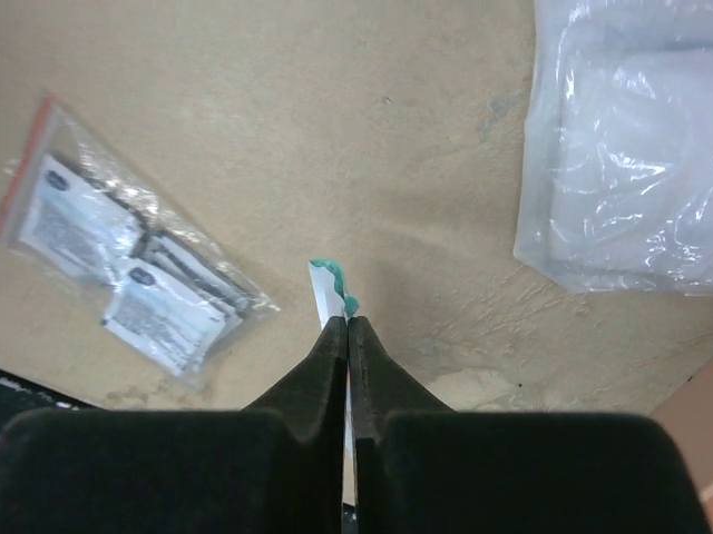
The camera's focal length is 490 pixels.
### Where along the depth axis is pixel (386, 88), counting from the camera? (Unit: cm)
16.0 cm.

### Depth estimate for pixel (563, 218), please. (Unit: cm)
15.5 cm.

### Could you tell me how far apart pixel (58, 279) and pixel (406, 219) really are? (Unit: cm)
17.3 cm.

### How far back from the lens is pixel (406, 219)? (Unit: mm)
182 mm.

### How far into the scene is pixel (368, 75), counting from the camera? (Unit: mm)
159 mm.

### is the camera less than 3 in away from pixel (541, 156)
No.

